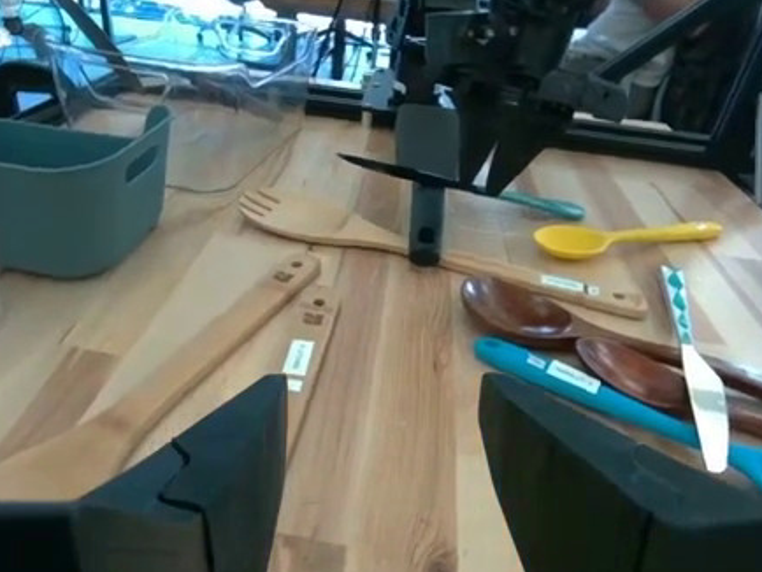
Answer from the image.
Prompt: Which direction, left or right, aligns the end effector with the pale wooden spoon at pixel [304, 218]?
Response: left

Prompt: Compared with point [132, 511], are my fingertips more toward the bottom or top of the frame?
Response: top

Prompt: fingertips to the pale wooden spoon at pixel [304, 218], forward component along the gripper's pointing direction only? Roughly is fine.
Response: 35 centimeters

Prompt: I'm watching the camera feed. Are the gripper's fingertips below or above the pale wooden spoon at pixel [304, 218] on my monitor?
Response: below

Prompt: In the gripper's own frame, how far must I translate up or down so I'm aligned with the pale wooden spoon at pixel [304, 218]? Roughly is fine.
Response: down by 4 centimeters

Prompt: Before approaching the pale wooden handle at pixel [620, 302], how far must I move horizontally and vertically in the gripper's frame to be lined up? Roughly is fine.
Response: right by 18 centimeters; down by 8 centimeters

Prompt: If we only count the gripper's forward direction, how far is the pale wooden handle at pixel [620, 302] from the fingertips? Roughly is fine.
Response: 27 centimeters

